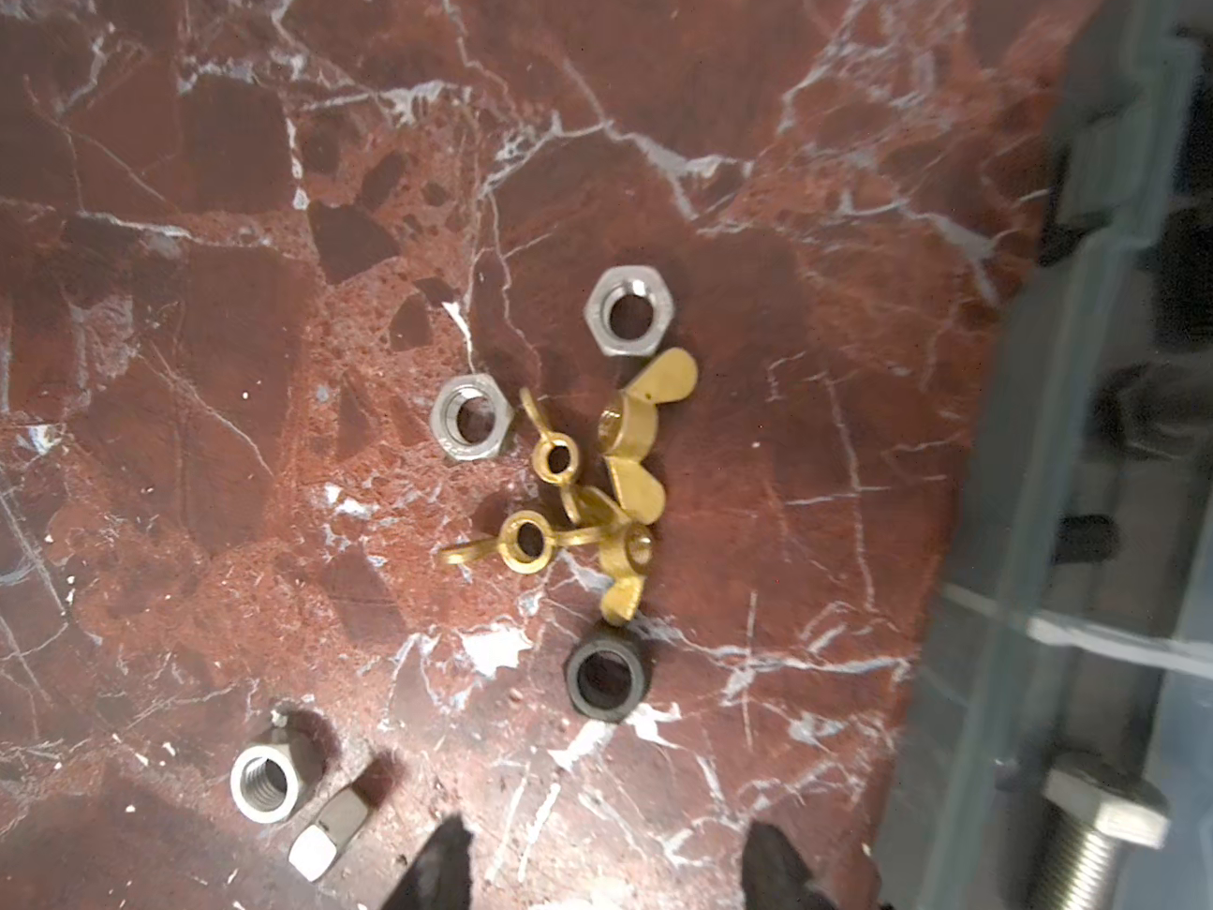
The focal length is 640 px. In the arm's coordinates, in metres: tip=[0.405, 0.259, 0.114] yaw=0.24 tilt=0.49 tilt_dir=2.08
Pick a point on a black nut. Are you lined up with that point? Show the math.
Black nut: pixel (606, 667)
Going straight down, the gripper lands at: (638, 680)
Gap right in the picture ≈ -0.010 m
Gap up in the picture ≈ 0.000 m
Picture right, in the arm's axes = (cos(yaw), sin(yaw)) = (cos(0.24), sin(0.24)) = (0.971, 0.238)
Picture up, in the arm's axes = (-sin(yaw), cos(yaw)) = (-0.238, 0.971)
Move = gap right × picture right + gap up × picture up = -0.010 × (0.971, 0.238) + 0.000 × (-0.238, 0.971) = (-0.010, -0.002) m
New position = tip + move = (0.405, 0.259) + (-0.010, -0.002) = (0.395, 0.257) m
Distance to move = √((-0.010)² + (-0.002)²) = 0.010 m
Lined up (within 0.02 m)? 0.010 < 0.02, so yes
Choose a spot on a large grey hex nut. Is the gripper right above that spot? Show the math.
Large grey hex nut: pixel (625, 281)
Going straight down, the gripper lands at: (638, 680)
Gap right in the picture ≈ -0.003 m
Gap up in the picture ≈ 0.107 m
Picture right, in the arm's axes = (cos(yaw), sin(yaw)) = (cos(0.24), sin(0.24)) = (0.971, 0.238)
Picture up, in the arm's axes = (-sin(yaw), cos(yaw)) = (-0.238, 0.971)
Move = gap right × picture right + gap up × picture up = -0.003 × (0.971, 0.238) + 0.107 × (-0.238, 0.971) = (-0.028, 0.103) m
New position = tip + move = (0.405, 0.259) + (-0.028, 0.103) = (0.377, 0.362) m
Distance to move = √((-0.028)² + 0.103²) = 0.107 m
Lined up (within 0.02 m)? 0.107 ≥ 0.02, so no
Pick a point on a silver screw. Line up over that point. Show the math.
Silver screw: pixel (1112, 808)
Going straight down, the gripper lands at: (638, 680)
Gap right in the picture ≈ 0.118 m
Gap up in the picture ≈ -0.024 m
Picture right, in the arm's axes = (cos(yaw), sin(yaw)) = (cos(0.24), sin(0.24)) = (0.971, 0.238)
Picture up, in the arm's axes = (-sin(yaw), cos(yaw)) = (-0.238, 0.971)
Move = gap right × picture right + gap up × picture up = 0.118 × (0.971, 0.238) + (-0.024) × (-0.238, 0.971) = (0.120, 0.005) m
New position = tip + move = (0.405, 0.259) + (0.120, 0.005) = (0.525, 0.264) m
Distance to move = √(0.120² + 0.005²) = 0.120 m
Lined up already (within 0.02 m)? 0.120 ≥ 0.02, so no
